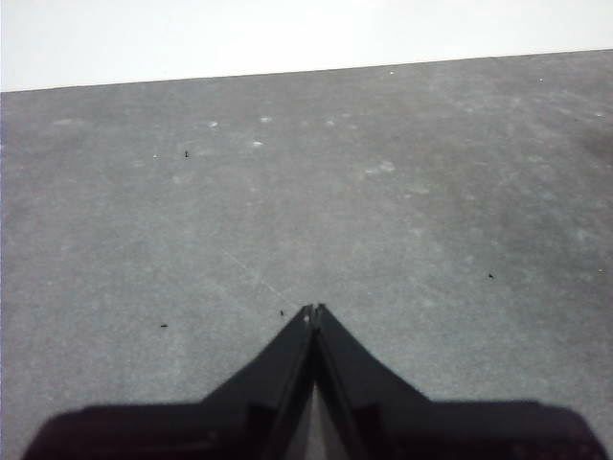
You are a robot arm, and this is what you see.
**Which sits closer to the camera, the spot at (386, 265) or the spot at (228, 398), in this frame?**
spot at (228, 398)

**Depth of the spot at (278, 309) from the viewer, in centimetres? Number only.**
27.7

**At what distance from the camera does the spot at (537, 233) appear, in centimetres? Number only.**
33.6

**distance the spot at (557, 304) and the spot at (278, 309)
In centimetres, please. Number only.**
17.6

**Along the viewing direction, how far away is the spot at (183, 384), in centimetres? Number only.**
23.5

**From where this photo was taken, how far away is the spot at (577, 204), in centimetres? Number only.**
36.8

